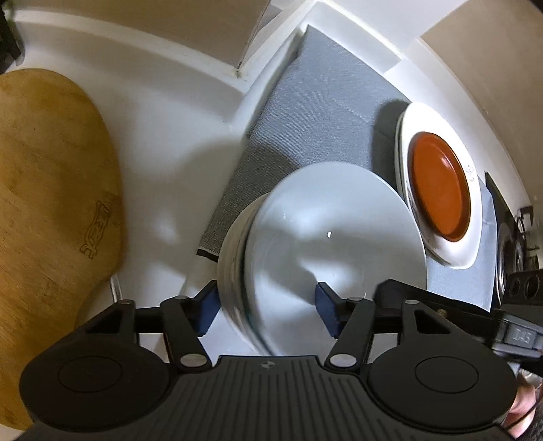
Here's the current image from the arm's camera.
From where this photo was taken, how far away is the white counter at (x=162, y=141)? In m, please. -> 0.194 m
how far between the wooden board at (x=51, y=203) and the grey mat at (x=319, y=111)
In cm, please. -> 26.7 cm
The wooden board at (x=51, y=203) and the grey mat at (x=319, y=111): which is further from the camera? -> The grey mat
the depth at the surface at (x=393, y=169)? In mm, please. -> 270 mm
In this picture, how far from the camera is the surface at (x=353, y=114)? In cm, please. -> 26.5 cm
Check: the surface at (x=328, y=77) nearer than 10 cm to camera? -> No
